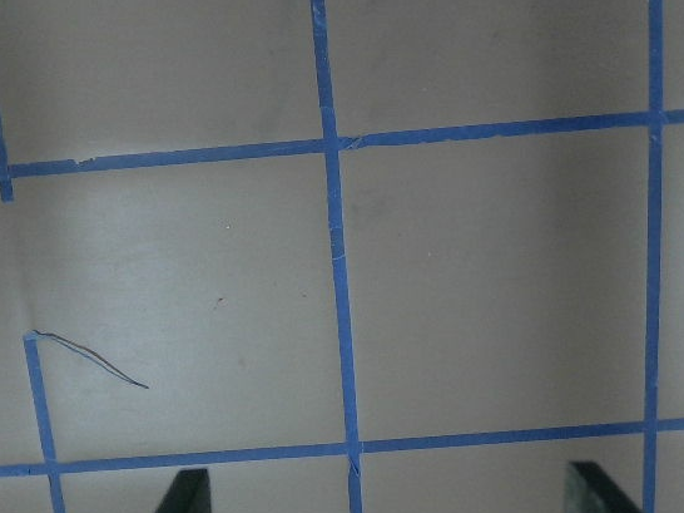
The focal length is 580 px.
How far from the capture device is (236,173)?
433mm

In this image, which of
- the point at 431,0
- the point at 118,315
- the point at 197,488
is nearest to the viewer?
the point at 197,488

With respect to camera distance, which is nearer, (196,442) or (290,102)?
(290,102)

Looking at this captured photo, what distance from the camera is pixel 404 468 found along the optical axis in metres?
0.467

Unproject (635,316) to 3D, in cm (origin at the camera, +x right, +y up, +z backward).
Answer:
(22.7, -4.7, -44.6)

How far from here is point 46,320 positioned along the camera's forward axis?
45.1cm

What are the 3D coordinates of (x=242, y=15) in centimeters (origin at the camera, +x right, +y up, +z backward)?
(-7.1, 17.1, -41.5)

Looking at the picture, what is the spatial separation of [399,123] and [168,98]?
0.169m

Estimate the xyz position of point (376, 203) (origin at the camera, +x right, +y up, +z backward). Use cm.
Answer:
(2.6, 3.9, -43.5)

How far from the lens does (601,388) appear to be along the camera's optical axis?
45.5cm

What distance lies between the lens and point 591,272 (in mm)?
441

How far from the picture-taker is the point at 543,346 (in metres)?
0.450

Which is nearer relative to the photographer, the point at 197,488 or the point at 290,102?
the point at 197,488

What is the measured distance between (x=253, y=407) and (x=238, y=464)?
0.169ft

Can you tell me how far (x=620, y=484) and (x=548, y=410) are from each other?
0.296 ft

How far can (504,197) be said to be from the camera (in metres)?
0.433

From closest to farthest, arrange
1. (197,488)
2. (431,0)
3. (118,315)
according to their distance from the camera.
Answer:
(197,488) < (431,0) < (118,315)

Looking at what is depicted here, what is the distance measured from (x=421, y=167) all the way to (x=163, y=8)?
217 mm

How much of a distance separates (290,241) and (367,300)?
75 mm

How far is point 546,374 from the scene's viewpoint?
0.454 meters

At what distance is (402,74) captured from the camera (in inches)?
16.54

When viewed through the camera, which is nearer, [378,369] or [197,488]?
[197,488]

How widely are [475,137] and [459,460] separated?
256mm
